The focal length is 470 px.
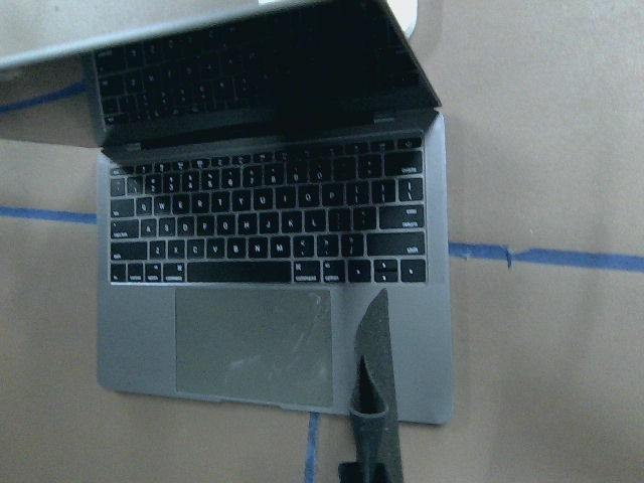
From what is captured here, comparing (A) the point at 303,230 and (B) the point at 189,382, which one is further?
(B) the point at 189,382

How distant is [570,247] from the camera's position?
297 millimetres

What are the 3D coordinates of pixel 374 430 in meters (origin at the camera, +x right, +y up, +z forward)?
(0.016, -0.060, 0.147)

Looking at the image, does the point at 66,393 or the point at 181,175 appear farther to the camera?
the point at 66,393

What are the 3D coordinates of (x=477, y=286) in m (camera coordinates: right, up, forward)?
(0.104, -0.031, 0.315)

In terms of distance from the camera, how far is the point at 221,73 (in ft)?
0.650

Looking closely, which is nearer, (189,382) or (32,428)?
(189,382)

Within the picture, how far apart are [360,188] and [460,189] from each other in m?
0.069

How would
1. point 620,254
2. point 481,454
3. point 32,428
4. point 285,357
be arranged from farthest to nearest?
point 32,428, point 285,357, point 481,454, point 620,254

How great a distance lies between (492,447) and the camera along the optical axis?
1.014 ft

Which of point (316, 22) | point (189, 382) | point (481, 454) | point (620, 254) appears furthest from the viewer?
point (189, 382)

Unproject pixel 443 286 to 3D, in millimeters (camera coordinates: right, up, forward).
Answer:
(82, -31, 316)

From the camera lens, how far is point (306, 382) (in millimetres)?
350

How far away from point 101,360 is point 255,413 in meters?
0.157

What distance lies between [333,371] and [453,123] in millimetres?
198

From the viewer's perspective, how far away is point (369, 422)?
5.77 inches

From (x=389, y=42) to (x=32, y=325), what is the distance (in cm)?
44.4

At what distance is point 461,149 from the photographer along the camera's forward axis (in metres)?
0.322

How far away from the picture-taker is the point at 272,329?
36.1 cm

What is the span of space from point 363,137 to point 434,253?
0.098 meters

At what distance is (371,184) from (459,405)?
0.538ft

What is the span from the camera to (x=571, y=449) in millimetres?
293

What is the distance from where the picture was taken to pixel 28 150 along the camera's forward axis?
460 millimetres
